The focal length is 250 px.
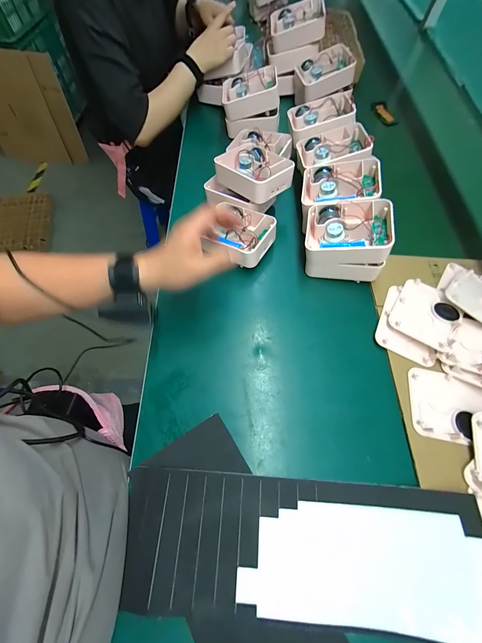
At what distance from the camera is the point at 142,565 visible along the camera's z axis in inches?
11.49

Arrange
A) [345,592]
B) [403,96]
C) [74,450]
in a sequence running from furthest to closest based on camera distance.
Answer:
[403,96], [345,592], [74,450]

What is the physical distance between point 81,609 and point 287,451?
257mm

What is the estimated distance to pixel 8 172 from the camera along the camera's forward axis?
1.492 meters

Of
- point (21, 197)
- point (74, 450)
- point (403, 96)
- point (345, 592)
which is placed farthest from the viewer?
point (21, 197)

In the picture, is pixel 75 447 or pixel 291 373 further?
pixel 291 373

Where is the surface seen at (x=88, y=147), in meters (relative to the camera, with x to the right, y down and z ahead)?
(-0.877, -1.003, 1.457)

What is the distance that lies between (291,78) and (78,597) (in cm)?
105.1

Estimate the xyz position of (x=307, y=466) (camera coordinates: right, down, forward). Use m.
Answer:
(0.090, 0.196, 0.343)

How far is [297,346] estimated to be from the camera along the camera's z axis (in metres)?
0.420

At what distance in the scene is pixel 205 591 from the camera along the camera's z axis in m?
0.291

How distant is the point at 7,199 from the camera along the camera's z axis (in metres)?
1.344

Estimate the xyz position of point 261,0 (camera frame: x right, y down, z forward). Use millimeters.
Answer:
(69, -1090, 858)

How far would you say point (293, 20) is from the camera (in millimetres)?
616

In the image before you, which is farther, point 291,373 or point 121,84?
point 121,84

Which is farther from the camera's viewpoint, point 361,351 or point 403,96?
point 403,96

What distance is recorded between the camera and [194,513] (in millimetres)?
322

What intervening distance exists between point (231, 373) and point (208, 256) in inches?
7.32

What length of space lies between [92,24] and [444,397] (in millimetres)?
922

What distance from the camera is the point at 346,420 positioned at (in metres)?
0.369

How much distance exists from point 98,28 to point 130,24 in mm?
132

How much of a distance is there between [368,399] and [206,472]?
0.257m

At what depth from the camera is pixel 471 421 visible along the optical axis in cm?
34.9
